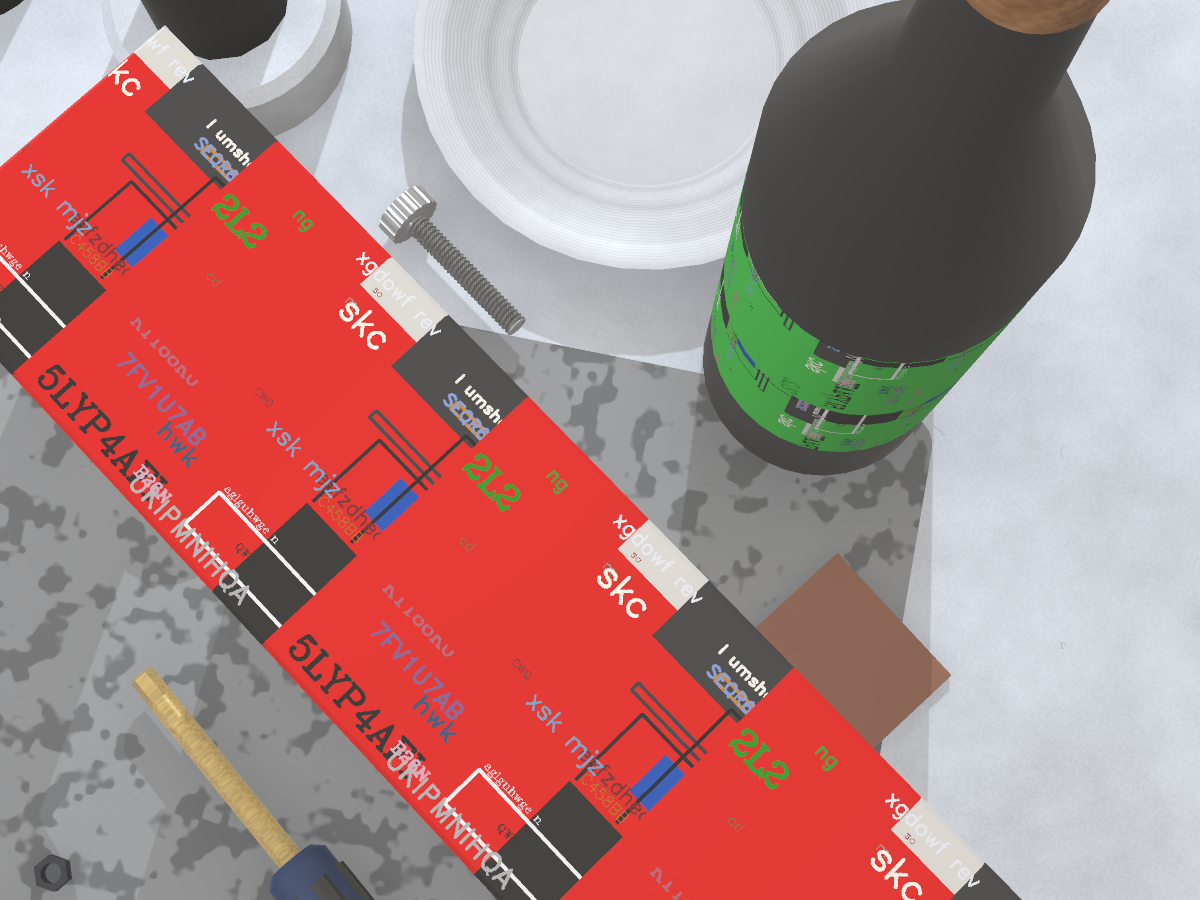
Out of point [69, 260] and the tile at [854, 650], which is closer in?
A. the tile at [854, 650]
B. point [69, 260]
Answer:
B
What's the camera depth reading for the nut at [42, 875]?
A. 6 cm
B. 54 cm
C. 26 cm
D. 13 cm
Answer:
B
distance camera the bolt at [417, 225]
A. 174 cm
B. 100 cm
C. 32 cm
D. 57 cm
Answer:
D
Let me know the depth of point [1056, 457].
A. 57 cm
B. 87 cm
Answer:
A
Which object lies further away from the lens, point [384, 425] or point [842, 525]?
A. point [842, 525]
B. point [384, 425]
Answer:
A
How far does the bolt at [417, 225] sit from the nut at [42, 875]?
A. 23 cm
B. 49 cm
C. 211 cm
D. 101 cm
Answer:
A
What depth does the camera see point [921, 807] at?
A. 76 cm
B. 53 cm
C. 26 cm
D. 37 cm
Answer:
C
